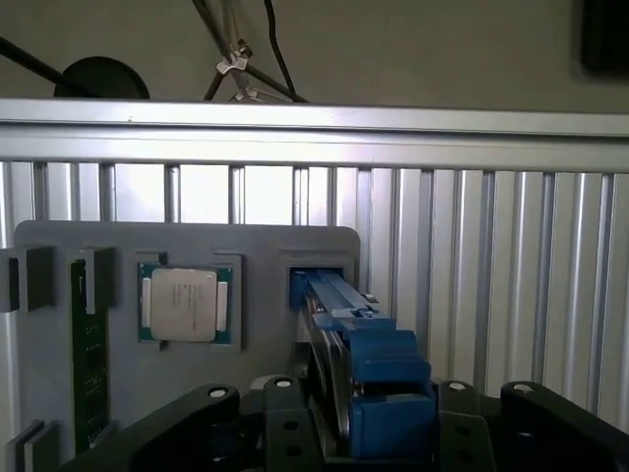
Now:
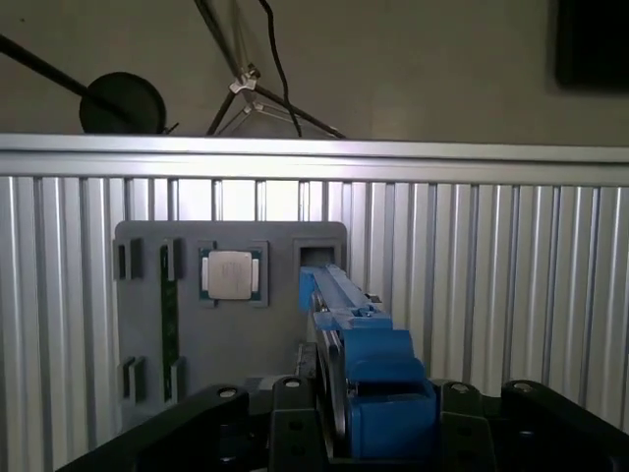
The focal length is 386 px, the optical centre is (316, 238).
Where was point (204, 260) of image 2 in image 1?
[146, 281]
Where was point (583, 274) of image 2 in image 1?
out of view
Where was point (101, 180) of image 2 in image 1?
[1, 165]
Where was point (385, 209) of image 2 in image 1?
[415, 211]
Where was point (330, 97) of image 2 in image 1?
[332, 88]
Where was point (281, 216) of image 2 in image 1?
[267, 219]
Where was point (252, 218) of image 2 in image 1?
[224, 221]
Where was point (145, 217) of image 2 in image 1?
[66, 219]
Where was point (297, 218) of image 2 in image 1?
[290, 222]
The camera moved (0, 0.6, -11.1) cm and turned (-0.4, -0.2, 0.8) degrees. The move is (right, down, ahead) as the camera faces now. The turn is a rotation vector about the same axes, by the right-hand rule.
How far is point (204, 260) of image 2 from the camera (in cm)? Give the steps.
In image 1: (146, 281)
Lens distortion: small
Without the rotation = (146, 281) rotated by (0.4, 0.2, -0.8) degrees = (148, 281)
Disparity in x = 148 - 204 = -56 px
Pixels from centre = 148 - 316 = -168 px
Depth = (focal length * move right - pixels from centre * move ahead) / disparity = (386 * 0 - (-168) * (-11.1)) / (-56) = (0 - 1864.8) / (-56) = -1864.8 / (-56) = 33.3 cm
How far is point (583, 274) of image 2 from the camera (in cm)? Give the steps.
In image 1: out of view, so can't triangulate
Depth ~ 37.2 cm
